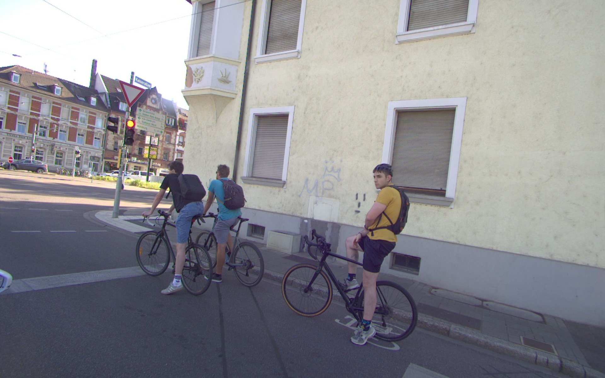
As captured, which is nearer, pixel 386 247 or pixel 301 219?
pixel 386 247

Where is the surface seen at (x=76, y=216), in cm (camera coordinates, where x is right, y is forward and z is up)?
(-710, 971, -59)

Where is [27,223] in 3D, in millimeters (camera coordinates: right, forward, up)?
(-6723, 7565, -615)

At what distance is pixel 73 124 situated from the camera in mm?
50296

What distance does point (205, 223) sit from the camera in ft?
14.6

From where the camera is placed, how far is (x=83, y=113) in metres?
51.4

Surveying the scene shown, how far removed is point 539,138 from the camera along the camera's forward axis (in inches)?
214

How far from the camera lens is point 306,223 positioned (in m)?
7.71

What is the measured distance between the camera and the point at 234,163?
9.18m

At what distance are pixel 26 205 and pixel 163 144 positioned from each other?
58.0 m

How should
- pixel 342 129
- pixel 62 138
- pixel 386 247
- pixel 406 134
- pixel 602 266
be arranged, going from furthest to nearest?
pixel 62 138 > pixel 342 129 > pixel 406 134 > pixel 602 266 > pixel 386 247

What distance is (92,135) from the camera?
5279cm

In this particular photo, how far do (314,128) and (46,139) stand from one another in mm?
56609

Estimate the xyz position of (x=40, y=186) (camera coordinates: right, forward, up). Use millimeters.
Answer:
(-15165, 17891, 587)

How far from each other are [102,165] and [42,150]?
868 cm

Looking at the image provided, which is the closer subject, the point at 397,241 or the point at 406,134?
the point at 397,241

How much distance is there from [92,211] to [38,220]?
10.8ft

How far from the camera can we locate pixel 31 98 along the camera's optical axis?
4553 cm

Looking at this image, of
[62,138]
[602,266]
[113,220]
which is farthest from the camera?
[62,138]

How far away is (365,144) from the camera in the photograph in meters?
7.04

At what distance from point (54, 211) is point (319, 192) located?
8854 millimetres

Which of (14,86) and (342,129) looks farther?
(14,86)

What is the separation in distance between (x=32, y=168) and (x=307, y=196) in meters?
45.6
